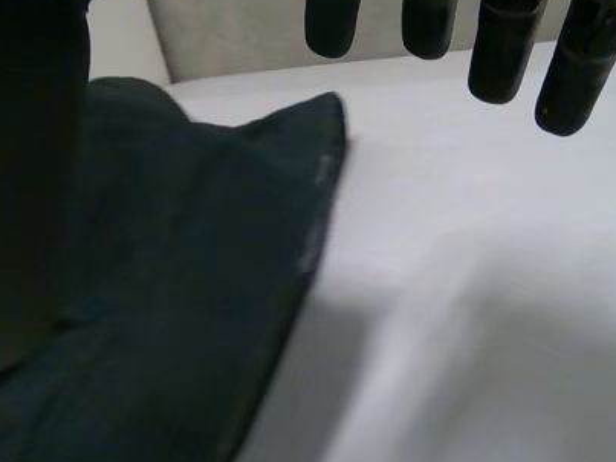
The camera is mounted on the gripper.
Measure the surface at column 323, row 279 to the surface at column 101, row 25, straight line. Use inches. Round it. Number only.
30
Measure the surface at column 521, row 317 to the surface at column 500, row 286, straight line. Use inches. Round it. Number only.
1
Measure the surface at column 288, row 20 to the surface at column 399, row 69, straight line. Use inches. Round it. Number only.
9
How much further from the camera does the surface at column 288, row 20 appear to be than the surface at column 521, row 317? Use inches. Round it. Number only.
25
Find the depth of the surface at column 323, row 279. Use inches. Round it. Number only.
11
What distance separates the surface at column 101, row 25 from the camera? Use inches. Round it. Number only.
35
